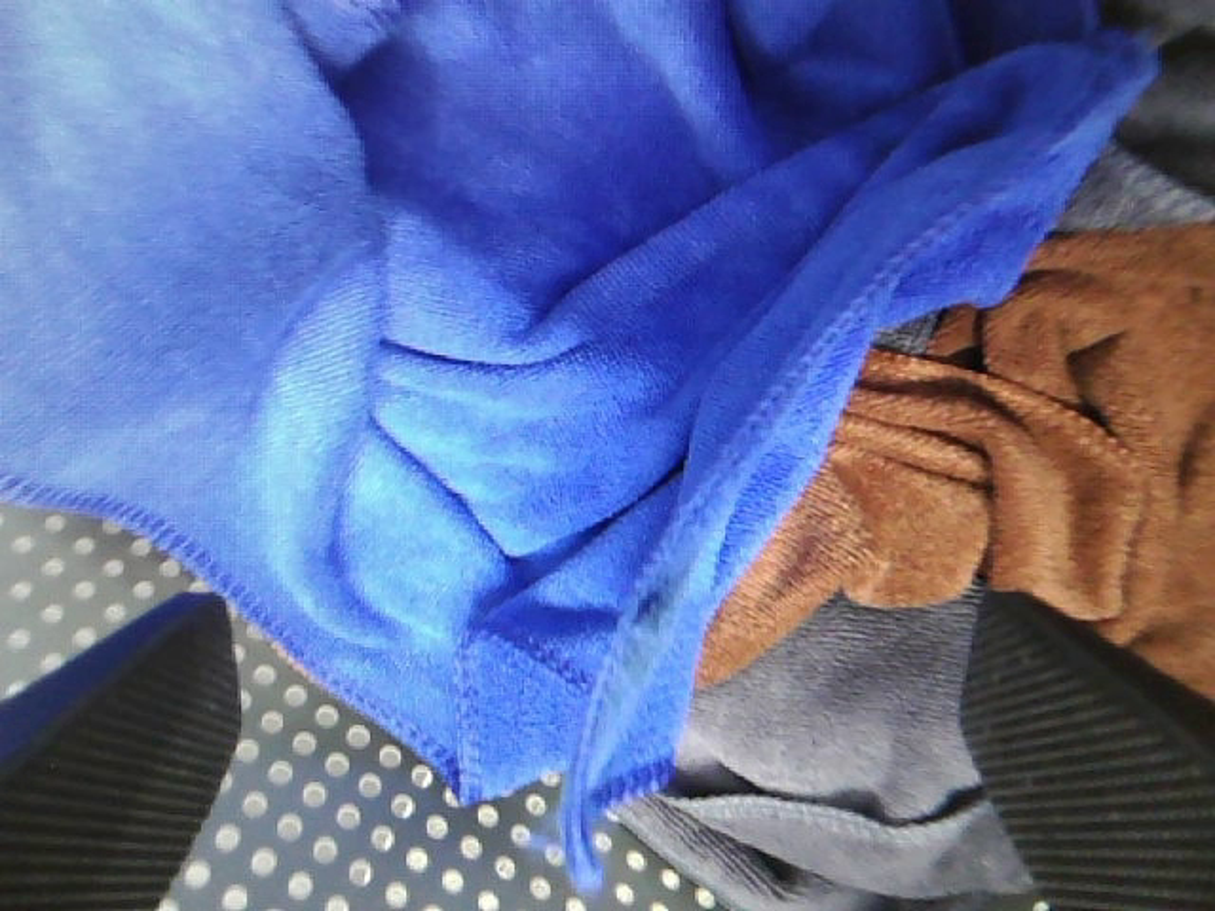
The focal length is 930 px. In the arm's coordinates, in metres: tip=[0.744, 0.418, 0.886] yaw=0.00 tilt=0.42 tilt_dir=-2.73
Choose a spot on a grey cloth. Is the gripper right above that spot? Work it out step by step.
Grey cloth: pixel (815, 758)
Spot straight below the gripper: (686, 508)
Error right in the image ≈ 0.026 m
Error up in the image ≈ -0.088 m
Image right, in the arm's axes = (cos(yaw), sin(yaw)) = (cos(0.00), sin(0.00)) = (1.000, 0.000)
Image up, in the arm's axes = (-sin(yaw), cos(yaw)) = (0.000, 1.000)
Move = error right * image right + error up * image up = 0.026 * (1.000, 0.000) + (-0.088) * (0.000, 1.000) = (0.026, -0.088) m
Goal = tip + move = (0.744, 0.418) + (0.026, -0.088) = (0.770, 0.330) m
Distance to move = sqrt(0.026^2 + (-0.088)^2) = 0.092 m
Lined up (within 0.02 m)? 0.092 >= 0.02, so no
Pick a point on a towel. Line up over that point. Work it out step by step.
Towel: pixel (496, 321)
Spot straight below the gripper: (686, 508)
Error right in the image ≈ -0.049 m
Error up in the image ≈ 0.011 m
Image right, in the arm's axes = (cos(yaw), sin(yaw)) = (cos(0.00), sin(0.00)) = (1.000, 0.000)
Image up, in the arm's axes = (-sin(yaw), cos(yaw)) = (0.000, 1.000)
Move = error right * image right + error up * image up = -0.049 * (1.000, 0.000) + 0.011 * (0.000, 1.000) = (-0.049, 0.011) m
Goal = tip + move = (0.744, 0.418) + (-0.049, 0.011) = (0.695, 0.429) m
Distance to move = sqrt((-0.049)^2 + 0.011^2) = 0.050 m
Lined up before moving (within 0.02 m)? 0.050 >= 0.02, so no
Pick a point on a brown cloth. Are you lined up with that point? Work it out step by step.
Brown cloth: pixel (1026, 475)
Spot straight below the gripper: (686, 508)
Error right in the image ≈ 0.053 m
Error up in the image ≈ -0.014 m (measured parallel to the ground, though from here the point appears above the landing spot)
Image right, in the arm's axes = (cos(yaw), sin(yaw)) = (cos(0.00), sin(0.00)) = (1.000, 0.000)
Image up, in the arm's axes = (-sin(yaw), cos(yaw)) = (0.000, 1.000)
Move = error right * image right + error up * image up = 0.053 * (1.000, 0.000) + (-0.014) * (0.000, 1.000) = (0.053, -0.014) m
Goal = tip + move = (0.744, 0.418) + (0.053, -0.014) = (0.797, 0.404) m
Distance to move = sqrt(0.053^2 + (-0.014)^2) = 0.055 m
Lined up (within 0.02 m)? 0.055 >= 0.02, so no
